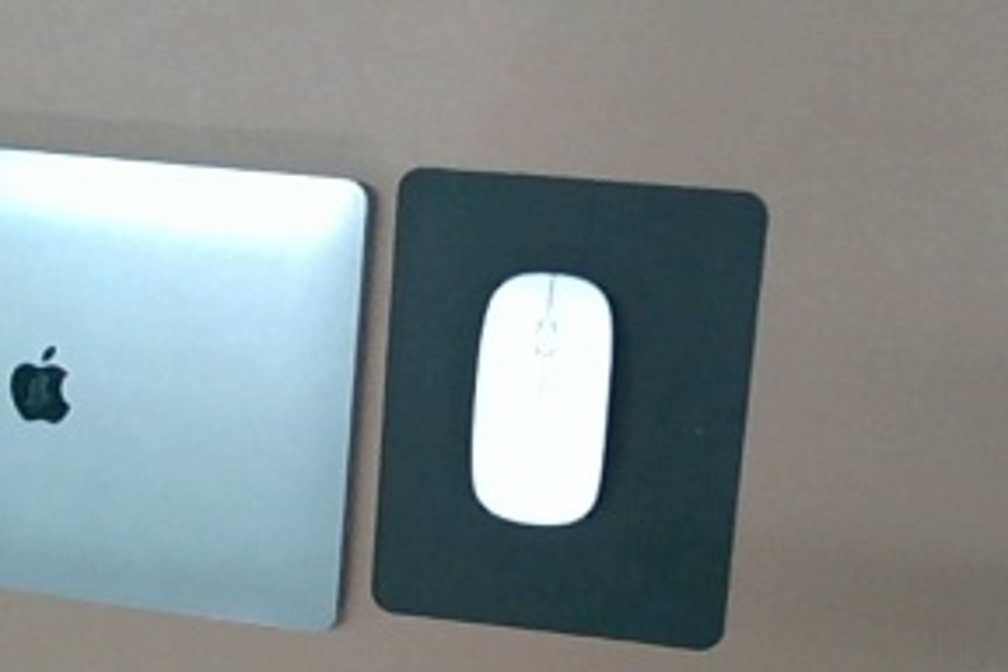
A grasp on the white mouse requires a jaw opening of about 60 mm.
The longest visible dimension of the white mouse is 112 mm.
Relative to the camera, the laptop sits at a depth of 640 mm.
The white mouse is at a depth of 605 mm.
